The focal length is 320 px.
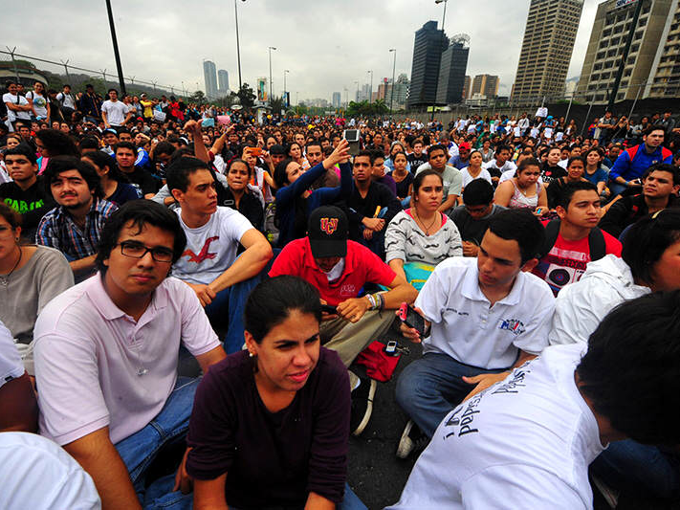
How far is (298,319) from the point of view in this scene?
1.32 meters

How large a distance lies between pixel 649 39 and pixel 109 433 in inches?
3304

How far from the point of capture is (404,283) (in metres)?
2.89

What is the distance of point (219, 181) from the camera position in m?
4.33

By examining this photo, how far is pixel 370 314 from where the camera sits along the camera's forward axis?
2.54 m

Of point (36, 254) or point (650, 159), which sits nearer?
point (36, 254)

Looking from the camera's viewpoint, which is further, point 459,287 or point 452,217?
point 452,217

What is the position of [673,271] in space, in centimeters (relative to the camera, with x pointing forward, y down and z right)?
(190, 9, 189)

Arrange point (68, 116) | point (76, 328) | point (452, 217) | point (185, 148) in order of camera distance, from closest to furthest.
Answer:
point (76, 328) < point (452, 217) < point (185, 148) < point (68, 116)

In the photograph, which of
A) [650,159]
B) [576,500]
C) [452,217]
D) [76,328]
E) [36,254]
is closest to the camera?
[576,500]

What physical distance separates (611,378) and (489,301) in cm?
119

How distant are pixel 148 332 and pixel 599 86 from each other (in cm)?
8955

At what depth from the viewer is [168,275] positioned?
1.91 metres

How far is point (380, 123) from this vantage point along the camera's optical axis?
35.5 m

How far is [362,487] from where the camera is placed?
2071 millimetres

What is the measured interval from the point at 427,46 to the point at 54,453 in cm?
7592

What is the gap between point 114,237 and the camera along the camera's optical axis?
159 centimetres

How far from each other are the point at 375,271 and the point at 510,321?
109 cm

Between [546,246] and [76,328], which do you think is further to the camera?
[546,246]

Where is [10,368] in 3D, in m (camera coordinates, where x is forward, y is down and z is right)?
(1.28, 0.48, -1.38)

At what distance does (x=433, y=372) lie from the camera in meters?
2.36

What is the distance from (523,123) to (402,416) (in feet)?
68.2

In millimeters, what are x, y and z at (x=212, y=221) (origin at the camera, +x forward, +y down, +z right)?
(2951, -316, -1202)
